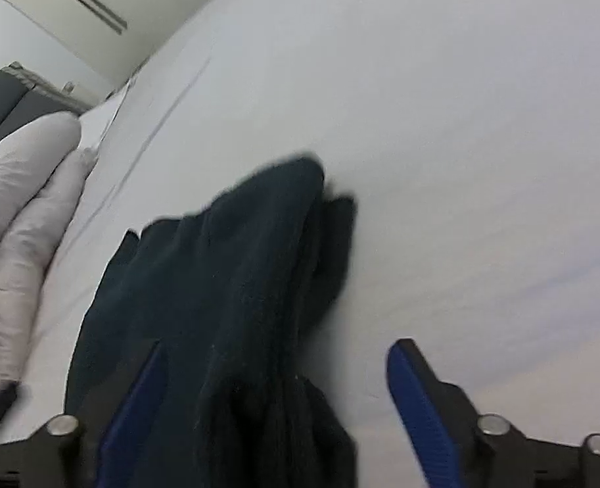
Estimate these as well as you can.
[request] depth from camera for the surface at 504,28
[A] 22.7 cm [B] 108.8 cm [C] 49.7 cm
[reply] A
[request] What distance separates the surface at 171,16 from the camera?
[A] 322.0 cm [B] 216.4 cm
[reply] B
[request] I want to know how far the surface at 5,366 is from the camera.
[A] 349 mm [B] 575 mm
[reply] B
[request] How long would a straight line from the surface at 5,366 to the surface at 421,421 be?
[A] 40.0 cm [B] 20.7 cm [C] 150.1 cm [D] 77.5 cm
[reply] D
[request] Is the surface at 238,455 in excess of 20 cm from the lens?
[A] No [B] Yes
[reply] A
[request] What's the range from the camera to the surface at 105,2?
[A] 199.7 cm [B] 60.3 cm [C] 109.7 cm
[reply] A
